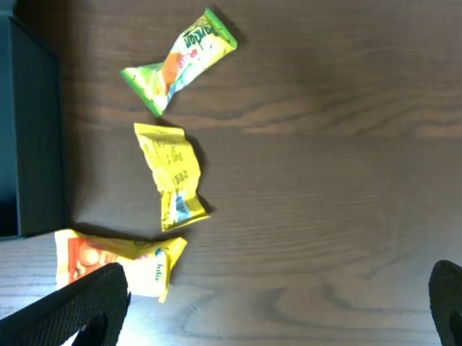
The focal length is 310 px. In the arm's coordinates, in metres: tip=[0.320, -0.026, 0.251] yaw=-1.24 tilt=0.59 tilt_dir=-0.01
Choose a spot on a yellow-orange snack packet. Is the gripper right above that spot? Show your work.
Yellow-orange snack packet: at (85, 251)
Where the gripper would land: (221, 230)
Error right in the image: about -0.127 m
Error up in the image: about -0.017 m
Image right, in the arm's axes = (cos(yaw), sin(yaw)) = (cos(-1.24), sin(-1.24)) = (0.325, -0.946)
Image up, in the arm's axes = (-sin(yaw), cos(yaw)) = (0.946, 0.325)
Move = error right * image right + error up * image up = -0.127 * (0.325, -0.946) + (-0.017) * (0.946, 0.325) = (-0.057, 0.115) m
Target = tip + move = (0.320, -0.026) + (-0.057, 0.115) = (0.263, 0.089) m
Distance to move = sqrt((-0.057)^2 + 0.115^2) = 0.128 m
Lined up (within 0.02 m)? 0.128 >= 0.02, so no
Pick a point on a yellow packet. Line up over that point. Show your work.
Yellow packet: at (166, 145)
Where the gripper would land: (221, 230)
Error right in the image: about -0.060 m
Error up in the image: about 0.087 m
Image right, in the arm's axes = (cos(yaw), sin(yaw)) = (cos(-1.24), sin(-1.24)) = (0.325, -0.946)
Image up, in the arm's axes = (-sin(yaw), cos(yaw)) = (0.946, 0.325)
Move = error right * image right + error up * image up = -0.060 * (0.325, -0.946) + 0.087 * (0.946, 0.325) = (0.063, 0.085) m
Target = tip + move = (0.320, -0.026) + (0.063, 0.085) = (0.383, 0.059) m
Distance to move = sqrt(0.063^2 + 0.085^2) = 0.106 m
Lined up before moving (within 0.02 m)? 0.106 >= 0.02, so no
